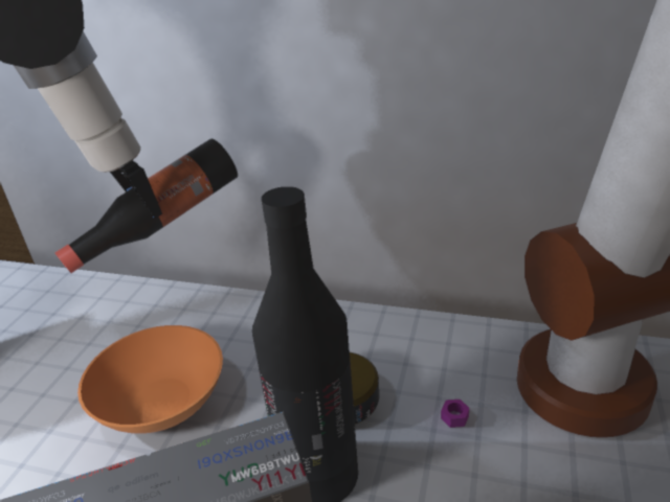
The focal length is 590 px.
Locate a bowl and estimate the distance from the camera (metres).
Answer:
(151, 379), 0.686 metres

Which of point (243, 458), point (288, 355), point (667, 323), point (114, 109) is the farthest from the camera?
point (667, 323)

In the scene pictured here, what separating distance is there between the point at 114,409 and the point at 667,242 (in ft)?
1.849

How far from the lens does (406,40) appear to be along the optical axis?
767mm

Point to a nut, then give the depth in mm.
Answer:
(453, 418), 596 mm

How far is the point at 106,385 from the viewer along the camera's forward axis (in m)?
0.658

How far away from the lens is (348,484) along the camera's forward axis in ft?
1.769

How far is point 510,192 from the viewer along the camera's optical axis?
2.767 feet

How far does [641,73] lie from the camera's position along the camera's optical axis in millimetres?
412

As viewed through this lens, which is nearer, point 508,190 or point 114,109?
point 114,109

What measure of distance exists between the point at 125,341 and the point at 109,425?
0.129 metres

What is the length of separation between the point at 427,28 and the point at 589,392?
1.559 ft

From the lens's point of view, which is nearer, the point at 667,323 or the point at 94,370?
the point at 94,370

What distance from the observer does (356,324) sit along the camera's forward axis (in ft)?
2.461

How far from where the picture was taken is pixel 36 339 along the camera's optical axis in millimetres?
770

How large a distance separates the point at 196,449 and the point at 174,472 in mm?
19

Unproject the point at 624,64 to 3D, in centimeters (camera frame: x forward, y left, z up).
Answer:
(71.4, -35.0, 22.6)

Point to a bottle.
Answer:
(170, 196)

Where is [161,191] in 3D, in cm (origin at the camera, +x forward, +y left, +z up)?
(70.1, 20.6, 7.0)

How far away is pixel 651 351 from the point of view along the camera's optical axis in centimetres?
67.5
